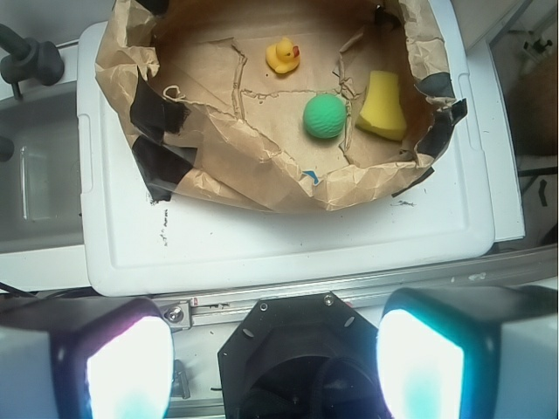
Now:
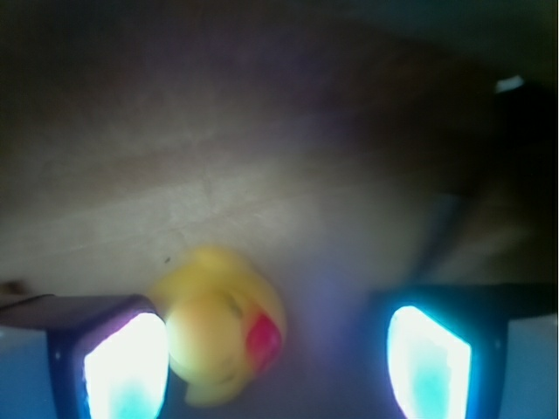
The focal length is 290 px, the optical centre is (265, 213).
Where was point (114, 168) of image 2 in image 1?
[267, 17]
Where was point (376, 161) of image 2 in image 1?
[337, 26]
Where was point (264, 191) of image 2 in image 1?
[305, 30]
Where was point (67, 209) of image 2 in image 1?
[252, 27]
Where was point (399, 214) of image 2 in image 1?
[342, 41]
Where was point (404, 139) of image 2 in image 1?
[346, 21]
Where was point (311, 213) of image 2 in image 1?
[317, 37]
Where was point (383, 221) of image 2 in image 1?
[337, 42]
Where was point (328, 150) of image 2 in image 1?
[324, 21]
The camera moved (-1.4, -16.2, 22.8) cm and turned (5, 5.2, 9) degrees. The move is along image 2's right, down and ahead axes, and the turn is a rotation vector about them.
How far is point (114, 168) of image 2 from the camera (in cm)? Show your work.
In image 1: (267, 17)
Lens distortion: too large to triangulate
Estimated depth: about 7.7 cm
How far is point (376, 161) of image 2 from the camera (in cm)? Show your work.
In image 1: (337, 26)
Lens distortion: too large to triangulate
Estimated depth: about 8.4 cm
